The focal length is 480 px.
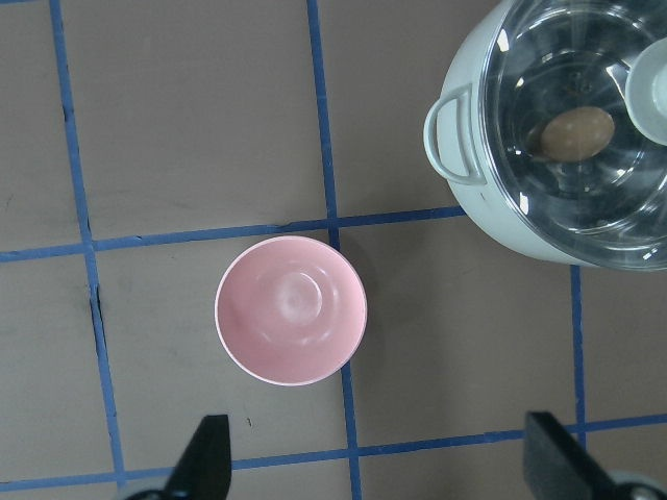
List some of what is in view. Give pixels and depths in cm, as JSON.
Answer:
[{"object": "pink bowl", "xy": [291, 309], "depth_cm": 47.0}]

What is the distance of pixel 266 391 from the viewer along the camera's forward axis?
1.597 feet

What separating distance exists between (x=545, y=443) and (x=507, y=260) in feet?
1.214

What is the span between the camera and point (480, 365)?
1.609 feet

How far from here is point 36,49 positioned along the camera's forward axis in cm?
44.9

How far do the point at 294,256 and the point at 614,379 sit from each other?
0.353 metres

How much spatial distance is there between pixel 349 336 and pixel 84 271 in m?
0.266

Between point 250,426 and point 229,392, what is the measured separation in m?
0.042

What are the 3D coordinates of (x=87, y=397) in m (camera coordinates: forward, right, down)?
(0.482, -0.251, 0.149)

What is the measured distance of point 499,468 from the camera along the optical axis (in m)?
0.502

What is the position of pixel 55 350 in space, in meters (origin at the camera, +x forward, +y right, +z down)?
(0.476, -0.280, 0.101)

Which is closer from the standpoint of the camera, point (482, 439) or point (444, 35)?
point (444, 35)

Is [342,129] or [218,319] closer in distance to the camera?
[218,319]

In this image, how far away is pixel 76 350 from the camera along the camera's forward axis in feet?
1.565

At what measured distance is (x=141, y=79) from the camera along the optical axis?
1.490ft

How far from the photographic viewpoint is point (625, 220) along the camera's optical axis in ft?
1.337

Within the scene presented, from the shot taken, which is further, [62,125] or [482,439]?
[482,439]

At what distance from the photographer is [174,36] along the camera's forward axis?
0.451m
